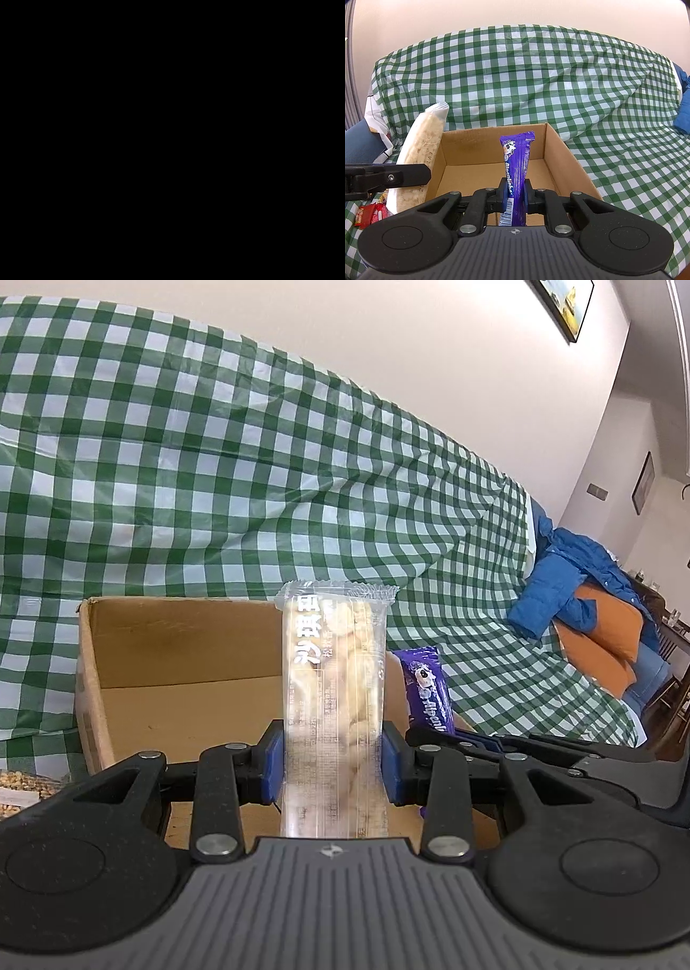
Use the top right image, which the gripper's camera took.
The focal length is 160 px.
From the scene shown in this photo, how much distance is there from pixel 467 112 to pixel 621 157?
561 millimetres

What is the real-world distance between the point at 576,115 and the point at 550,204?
52.3 cm

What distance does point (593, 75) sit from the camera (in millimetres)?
572

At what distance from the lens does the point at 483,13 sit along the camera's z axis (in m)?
0.562

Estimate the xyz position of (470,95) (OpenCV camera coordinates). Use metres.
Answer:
(-0.167, -0.183, 0.563)

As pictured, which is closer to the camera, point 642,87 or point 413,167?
point 413,167

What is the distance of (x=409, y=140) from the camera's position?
0.417 feet

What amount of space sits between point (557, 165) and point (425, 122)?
275 millimetres

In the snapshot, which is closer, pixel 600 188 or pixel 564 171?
pixel 564 171

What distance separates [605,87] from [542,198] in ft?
2.157

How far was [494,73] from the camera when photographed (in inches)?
22.01

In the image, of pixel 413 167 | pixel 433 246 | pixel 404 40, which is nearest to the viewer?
pixel 433 246

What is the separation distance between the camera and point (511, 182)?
0.417 feet

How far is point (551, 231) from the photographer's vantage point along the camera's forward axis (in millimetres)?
55

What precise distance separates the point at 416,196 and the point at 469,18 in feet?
2.612

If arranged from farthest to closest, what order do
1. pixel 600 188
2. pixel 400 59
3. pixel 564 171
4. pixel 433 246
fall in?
pixel 400 59
pixel 600 188
pixel 564 171
pixel 433 246

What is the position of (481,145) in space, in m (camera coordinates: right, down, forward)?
(-0.085, 0.001, 0.393)

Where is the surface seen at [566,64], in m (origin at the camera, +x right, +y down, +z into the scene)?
(0.202, -0.315, 0.560)

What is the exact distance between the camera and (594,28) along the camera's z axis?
0.602 metres

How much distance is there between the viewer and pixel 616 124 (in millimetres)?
585

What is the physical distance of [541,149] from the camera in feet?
1.374

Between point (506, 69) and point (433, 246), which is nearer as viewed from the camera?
point (433, 246)

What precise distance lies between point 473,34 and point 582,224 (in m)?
0.682
